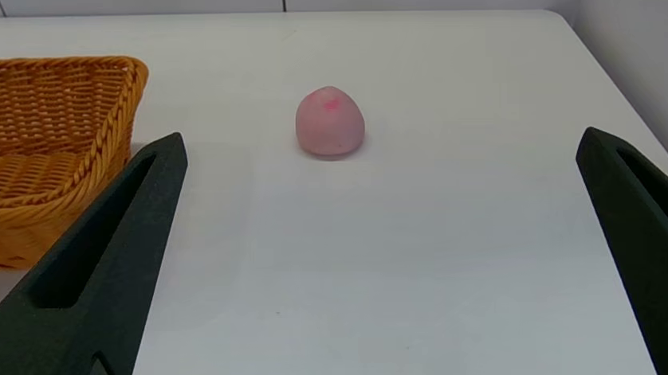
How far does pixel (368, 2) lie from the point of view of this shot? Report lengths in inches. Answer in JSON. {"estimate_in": 26.4}
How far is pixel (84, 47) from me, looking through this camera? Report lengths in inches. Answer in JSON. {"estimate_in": 24.2}
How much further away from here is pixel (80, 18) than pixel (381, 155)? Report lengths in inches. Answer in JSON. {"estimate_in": 10.0}
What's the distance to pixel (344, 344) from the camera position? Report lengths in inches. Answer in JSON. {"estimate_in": 11.8}
